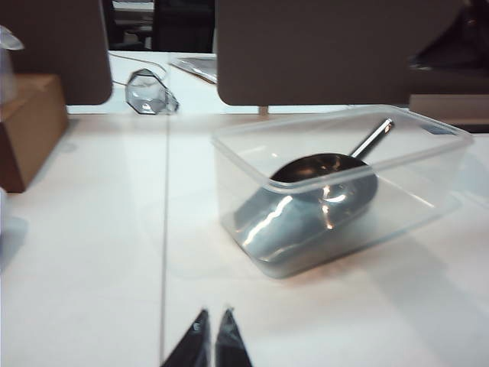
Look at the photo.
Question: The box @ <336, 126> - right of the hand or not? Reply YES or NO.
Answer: YES.

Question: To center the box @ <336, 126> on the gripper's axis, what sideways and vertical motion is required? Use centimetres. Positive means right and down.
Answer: (12, 7)

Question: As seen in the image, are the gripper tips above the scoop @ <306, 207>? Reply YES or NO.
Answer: NO.

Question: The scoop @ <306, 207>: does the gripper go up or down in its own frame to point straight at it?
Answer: down

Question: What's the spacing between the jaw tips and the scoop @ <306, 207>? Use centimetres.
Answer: 21

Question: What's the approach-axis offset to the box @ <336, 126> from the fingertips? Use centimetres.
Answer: 37

